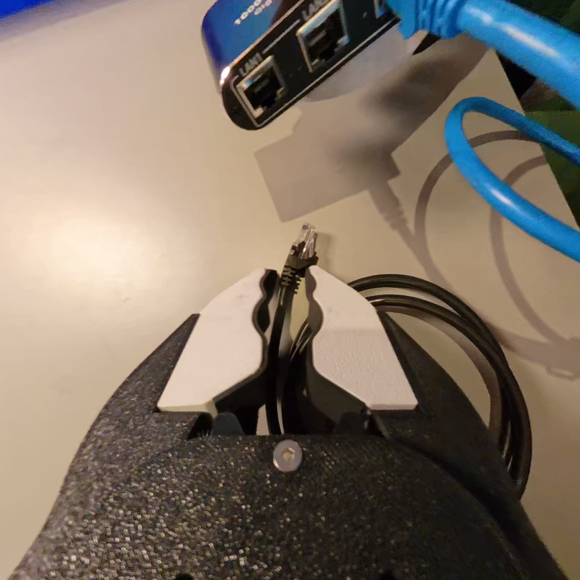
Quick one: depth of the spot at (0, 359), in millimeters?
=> roughly 157 mm
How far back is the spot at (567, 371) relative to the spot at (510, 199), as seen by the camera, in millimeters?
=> roughly 56 mm
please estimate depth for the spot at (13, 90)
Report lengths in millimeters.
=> roughly 188 mm
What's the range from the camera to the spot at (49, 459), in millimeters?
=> roughly 145 mm
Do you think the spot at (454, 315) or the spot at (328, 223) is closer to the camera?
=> the spot at (454, 315)
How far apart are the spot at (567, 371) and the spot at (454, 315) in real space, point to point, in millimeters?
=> roughly 65 mm
